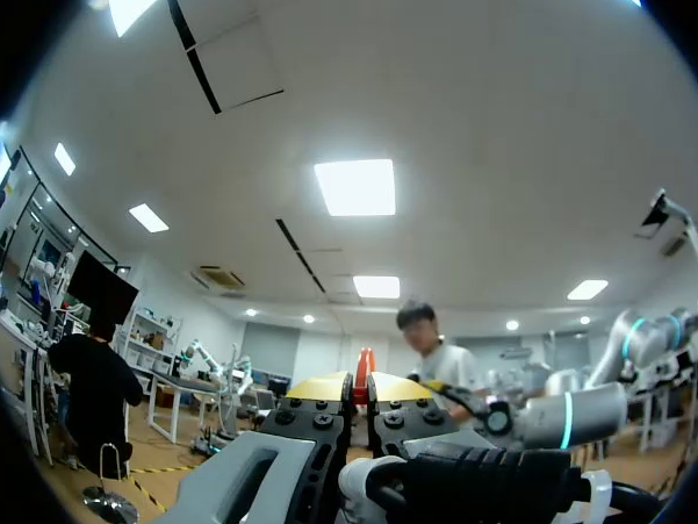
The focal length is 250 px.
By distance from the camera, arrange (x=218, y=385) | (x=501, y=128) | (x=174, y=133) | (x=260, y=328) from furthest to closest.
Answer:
1. (x=260, y=328)
2. (x=218, y=385)
3. (x=174, y=133)
4. (x=501, y=128)

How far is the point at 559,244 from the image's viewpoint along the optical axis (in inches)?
83.64

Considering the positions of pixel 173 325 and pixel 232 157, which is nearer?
pixel 232 157

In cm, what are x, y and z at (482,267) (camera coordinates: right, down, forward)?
(167.2, 6.7, 277.2)

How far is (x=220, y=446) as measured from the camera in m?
1.762

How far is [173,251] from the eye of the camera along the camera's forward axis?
3372 mm

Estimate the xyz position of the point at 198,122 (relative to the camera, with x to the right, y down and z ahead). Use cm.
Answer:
(-122.2, -111.4, 146.0)

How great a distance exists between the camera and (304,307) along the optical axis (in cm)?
437.5

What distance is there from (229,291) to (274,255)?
2.072 metres

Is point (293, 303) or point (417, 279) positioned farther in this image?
point (293, 303)

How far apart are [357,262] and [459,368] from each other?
221.4 centimetres

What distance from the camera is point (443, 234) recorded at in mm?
2364

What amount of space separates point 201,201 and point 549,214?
3646mm

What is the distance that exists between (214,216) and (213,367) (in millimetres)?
1714

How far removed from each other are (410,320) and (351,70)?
1.443 meters

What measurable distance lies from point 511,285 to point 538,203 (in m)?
1.721

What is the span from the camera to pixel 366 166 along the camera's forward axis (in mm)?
1725

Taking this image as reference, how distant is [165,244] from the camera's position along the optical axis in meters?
3.217

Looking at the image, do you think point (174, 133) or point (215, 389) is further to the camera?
point (215, 389)

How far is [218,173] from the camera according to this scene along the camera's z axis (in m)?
1.958

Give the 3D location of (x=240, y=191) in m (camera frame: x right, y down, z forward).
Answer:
(-1.048, -0.684, 2.151)

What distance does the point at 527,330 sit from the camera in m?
4.286

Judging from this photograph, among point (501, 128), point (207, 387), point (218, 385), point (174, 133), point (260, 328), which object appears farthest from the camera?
point (260, 328)
